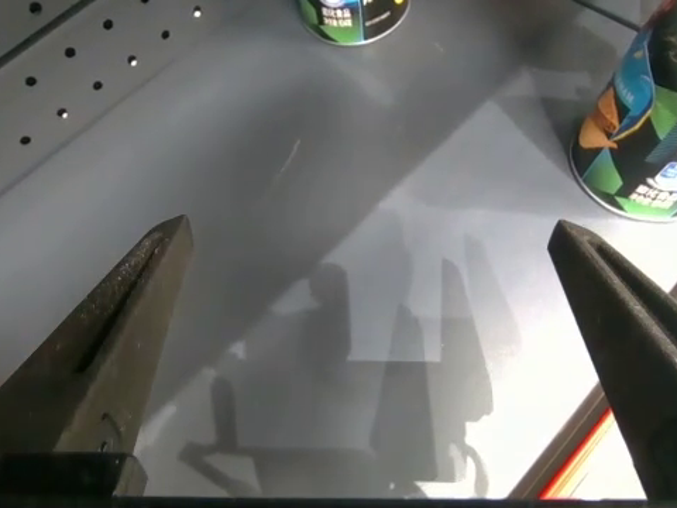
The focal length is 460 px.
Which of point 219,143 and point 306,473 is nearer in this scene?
point 306,473

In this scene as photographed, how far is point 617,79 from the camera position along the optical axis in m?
0.194

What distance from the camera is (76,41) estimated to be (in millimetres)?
240

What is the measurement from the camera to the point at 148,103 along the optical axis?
27.6 centimetres

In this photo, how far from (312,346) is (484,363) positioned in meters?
0.074

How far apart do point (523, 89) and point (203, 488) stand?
0.252m

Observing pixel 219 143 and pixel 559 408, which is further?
pixel 219 143

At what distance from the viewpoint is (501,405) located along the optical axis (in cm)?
19.1

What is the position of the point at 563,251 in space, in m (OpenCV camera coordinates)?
(0.058, -0.001, 0.121)

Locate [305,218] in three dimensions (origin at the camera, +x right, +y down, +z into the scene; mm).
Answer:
(-17, -18, 235)

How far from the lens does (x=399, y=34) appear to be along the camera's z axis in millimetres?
282

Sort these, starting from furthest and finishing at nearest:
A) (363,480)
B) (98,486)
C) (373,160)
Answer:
1. (373,160)
2. (363,480)
3. (98,486)

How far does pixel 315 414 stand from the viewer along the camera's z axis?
0.644 ft

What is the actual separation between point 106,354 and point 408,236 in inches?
6.48

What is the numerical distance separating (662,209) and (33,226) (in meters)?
0.312

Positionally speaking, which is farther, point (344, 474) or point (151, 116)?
point (151, 116)

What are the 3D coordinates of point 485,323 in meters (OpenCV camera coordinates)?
(0.065, 0.030, 0.205)

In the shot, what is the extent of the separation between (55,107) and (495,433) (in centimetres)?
27.3

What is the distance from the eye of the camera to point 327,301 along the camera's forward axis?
0.216m

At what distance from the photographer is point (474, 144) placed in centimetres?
24.5

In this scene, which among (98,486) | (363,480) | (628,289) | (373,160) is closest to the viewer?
(98,486)

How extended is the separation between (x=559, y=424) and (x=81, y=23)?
0.957 feet

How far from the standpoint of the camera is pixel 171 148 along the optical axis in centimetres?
26.1
